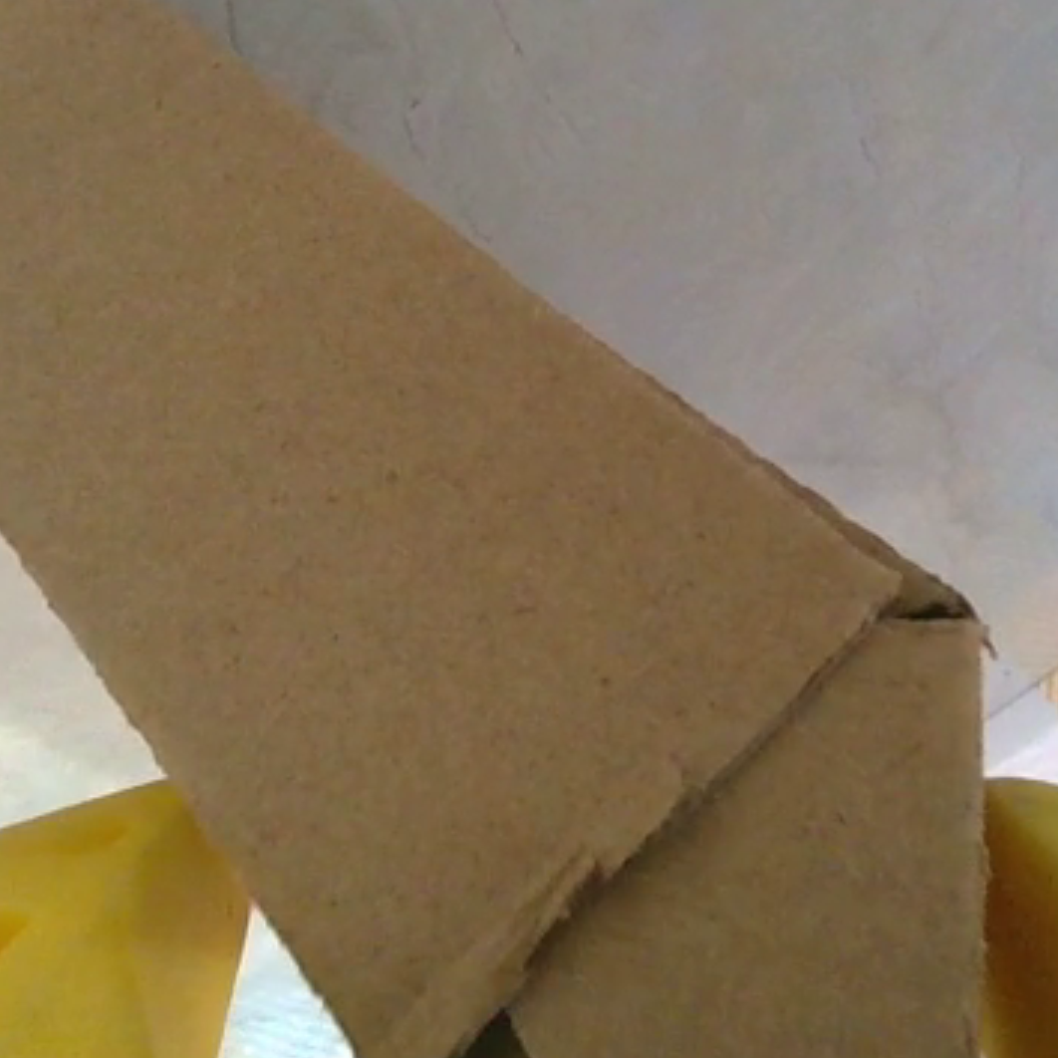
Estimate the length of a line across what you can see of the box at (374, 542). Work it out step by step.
True size ≈ 4.1 cm
Edge pixels: (129, 709), (634, 367)
Apparent size = √((634 − 129)² + (709 − 367)²) = 610 px
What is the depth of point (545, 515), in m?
0.078
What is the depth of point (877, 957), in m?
0.063
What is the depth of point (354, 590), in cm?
7.8
